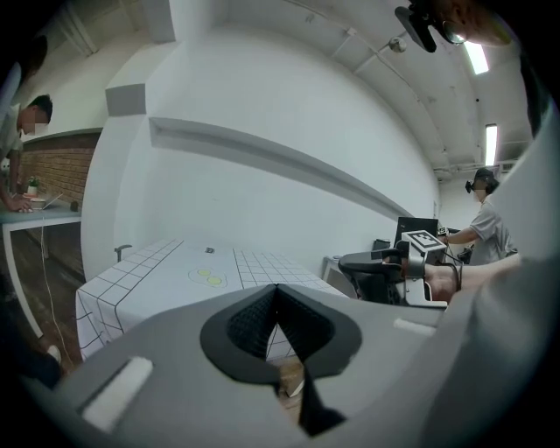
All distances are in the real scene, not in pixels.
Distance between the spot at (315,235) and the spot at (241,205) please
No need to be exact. Around 62 cm
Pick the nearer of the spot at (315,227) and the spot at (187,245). The spot at (187,245)
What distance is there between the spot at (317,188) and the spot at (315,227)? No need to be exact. Around 31 cm
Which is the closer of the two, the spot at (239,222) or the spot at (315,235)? The spot at (239,222)
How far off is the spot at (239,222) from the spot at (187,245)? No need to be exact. Around 34 cm
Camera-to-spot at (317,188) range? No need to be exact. Around 100 cm
